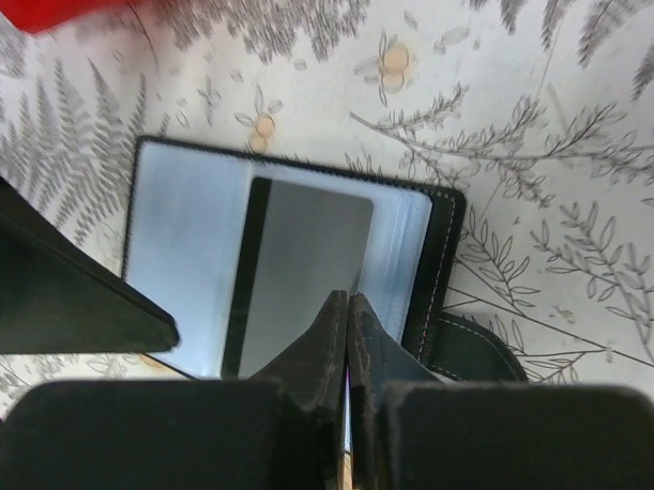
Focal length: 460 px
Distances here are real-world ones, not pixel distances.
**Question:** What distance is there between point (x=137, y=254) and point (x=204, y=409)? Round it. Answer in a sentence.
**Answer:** It comes to 20cm.

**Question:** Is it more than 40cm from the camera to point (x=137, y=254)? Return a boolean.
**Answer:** False

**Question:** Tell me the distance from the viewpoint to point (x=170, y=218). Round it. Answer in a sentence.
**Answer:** I'd estimate 21cm.

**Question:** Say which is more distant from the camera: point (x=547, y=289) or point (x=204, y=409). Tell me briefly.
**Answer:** point (x=547, y=289)

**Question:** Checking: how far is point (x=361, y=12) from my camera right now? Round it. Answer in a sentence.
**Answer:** The depth is 17cm.

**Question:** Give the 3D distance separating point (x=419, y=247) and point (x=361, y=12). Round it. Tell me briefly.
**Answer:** 9cm

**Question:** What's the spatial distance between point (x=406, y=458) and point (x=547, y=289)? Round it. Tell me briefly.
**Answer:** Close to 13cm.

